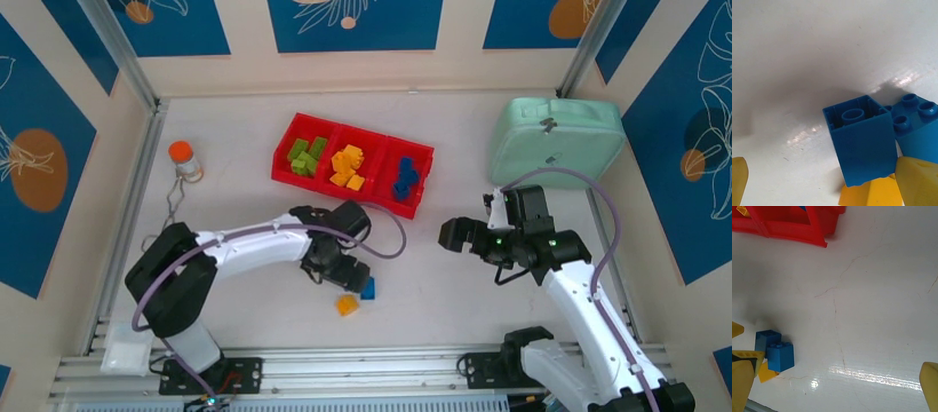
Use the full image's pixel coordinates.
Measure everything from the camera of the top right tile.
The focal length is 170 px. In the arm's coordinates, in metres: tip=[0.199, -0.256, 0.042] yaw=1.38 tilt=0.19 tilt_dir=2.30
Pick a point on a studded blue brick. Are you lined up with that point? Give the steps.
Studded blue brick: at (926, 129)
Going straight down, the gripper lands at: (816, 142)
Offset right in the image ~ 0.054 m
Offset up in the image ~ 0.022 m
Image right, in the arm's axes = (cos(yaw), sin(yaw)) = (cos(1.38), sin(1.38)) = (0.190, 0.982)
Image up, in the arm's axes = (-sin(yaw), cos(yaw)) = (-0.982, 0.190)
Move = offset right * image right + offset up * image up = 0.054 * (0.190, 0.982) + 0.022 * (-0.982, 0.190) = (-0.011, 0.057) m
Target = tip + move = (0.199, -0.256) + (-0.011, 0.057) = (0.188, -0.199) m
Length of the move = sqrt((-0.011)**2 + 0.057**2) = 0.058 m
Lined up (within 0.02 m)? 0.058 >= 0.02, so no
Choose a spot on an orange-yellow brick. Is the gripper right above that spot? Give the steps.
Orange-yellow brick: at (869, 196)
Going straight down, the gripper lands at: (816, 142)
Offset right in the image ~ 0.032 m
Offset up in the image ~ -0.030 m
Image right, in the arm's axes = (cos(yaw), sin(yaw)) = (cos(1.38), sin(1.38)) = (0.190, 0.982)
Image up, in the arm's axes = (-sin(yaw), cos(yaw)) = (-0.982, 0.190)
Move = offset right * image right + offset up * image up = 0.032 * (0.190, 0.982) + (-0.030) * (-0.982, 0.190) = (0.036, 0.026) m
Target = tip + move = (0.199, -0.256) + (0.036, 0.026) = (0.235, -0.230) m
Length of the move = sqrt(0.036**2 + 0.026**2) = 0.044 m
Lined up (within 0.02 m)? 0.044 >= 0.02, so no
